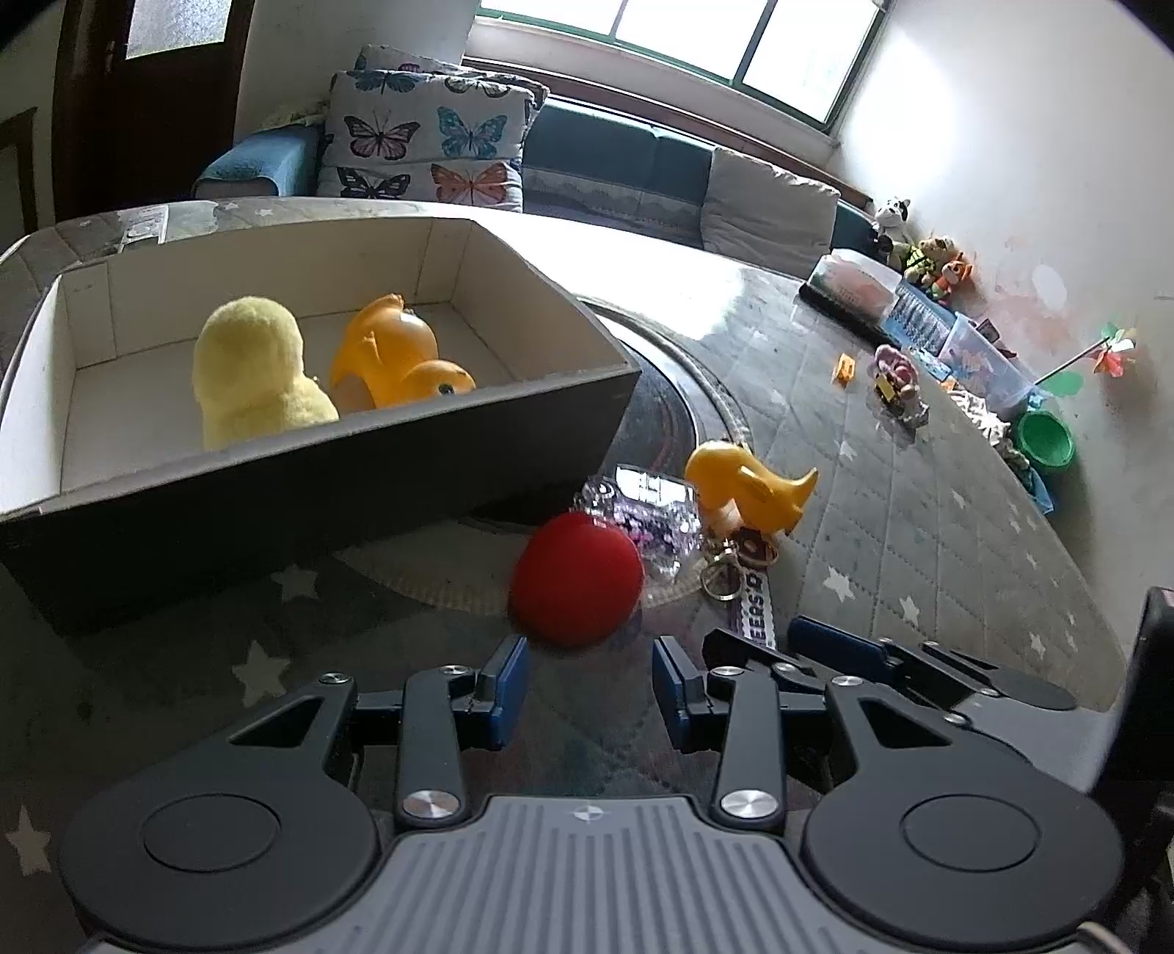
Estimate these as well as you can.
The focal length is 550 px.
For my lab report, what is the width of the red ball at (577,584), in m? 0.051
Please determine how far apart the red ball at (577,584) and the orange toy duck at (723,472) are. Give it in m. 0.120
Please tell me the depth of the red ball at (577,584) as seen from the camera. Give it in m. 0.211
How far is the yellow plush at (250,382) located from the green bowl at (1045,442), in m? 2.202
